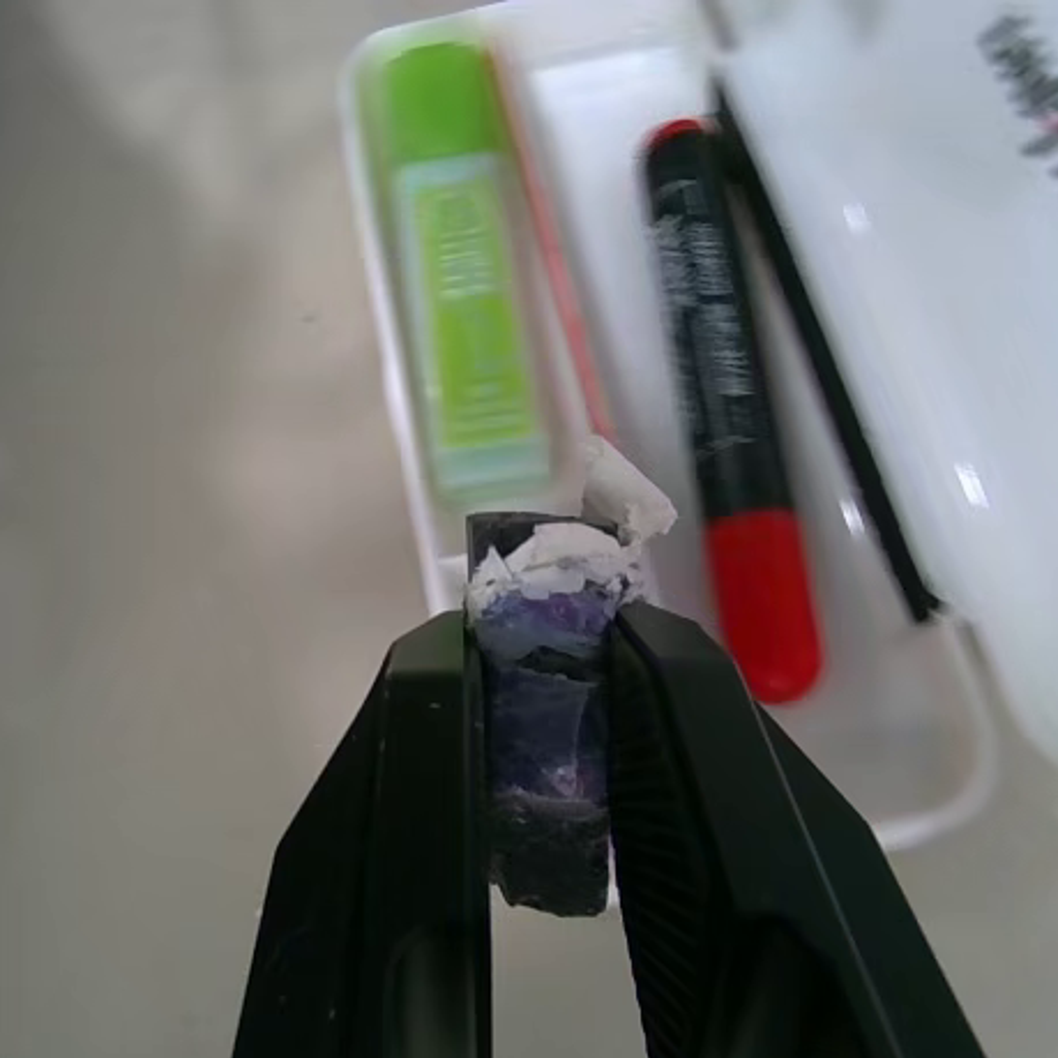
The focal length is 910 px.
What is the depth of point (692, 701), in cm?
7.3
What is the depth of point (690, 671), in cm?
7.7
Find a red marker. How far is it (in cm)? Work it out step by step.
Position in the image: (754, 535)
Edges: (686, 419), (767, 405)
Apparent span = √((767 - 686)² + (419 - 405)²) = 82 px
Actual span ≈ 1.6 cm
Distance from the camera = focal length · actual span / apparent span = 910 · 1.6 / 82 = 17.8 cm
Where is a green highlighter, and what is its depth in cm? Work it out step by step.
Position in the image: (446, 132)
Edges: (401, 279), (513, 263)
Apparent span = √((513 - 401)² + (279 - 263)²) = 113 px
Actual span ≈ 2.5 cm
Distance from the camera = focal length · actual span / apparent span = 910 · 2.5 / 113 = 20.1 cm
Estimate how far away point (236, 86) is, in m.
0.250
